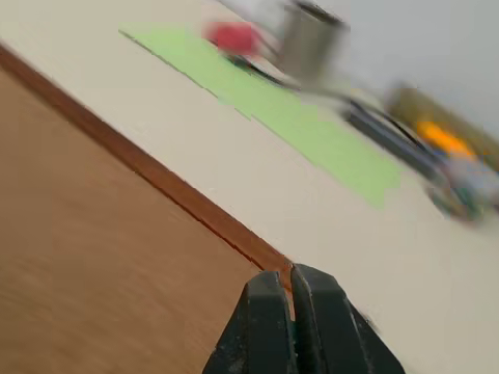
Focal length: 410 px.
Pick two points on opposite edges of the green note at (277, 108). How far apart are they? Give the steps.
Physical size ≈ 30.9 cm
Edge pixels: (160, 28), (391, 187)
Size in the image = sqrt((391 - 160)^2 + (187 - 28)^2) = 280 px
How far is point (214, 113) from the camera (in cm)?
35.8
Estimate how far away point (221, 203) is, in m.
0.265
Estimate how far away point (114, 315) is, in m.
0.167
